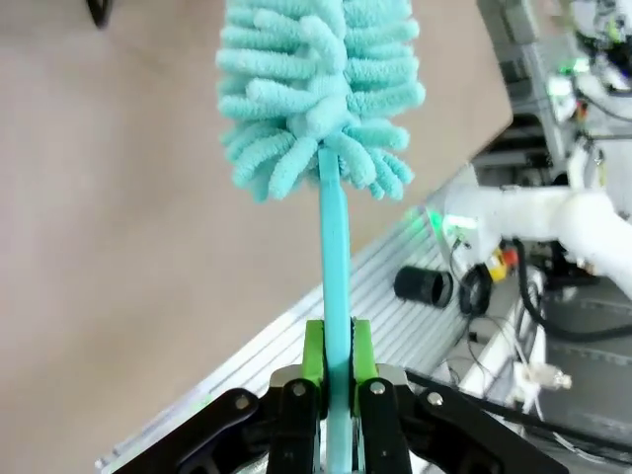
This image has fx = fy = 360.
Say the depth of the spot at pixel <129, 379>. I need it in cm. About 32.2 centimeters from the camera.
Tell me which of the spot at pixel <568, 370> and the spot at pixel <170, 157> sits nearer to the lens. The spot at pixel <170, 157> sits closer.
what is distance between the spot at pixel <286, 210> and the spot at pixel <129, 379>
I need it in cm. approx 26.2 centimeters
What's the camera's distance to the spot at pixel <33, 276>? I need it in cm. The spot at pixel <33, 276> sits about 26.0 centimeters away.
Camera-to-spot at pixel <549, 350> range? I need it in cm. Maybe 256.4 centimeters.
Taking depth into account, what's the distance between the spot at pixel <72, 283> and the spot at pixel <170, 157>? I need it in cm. Approximately 15.9 centimeters.
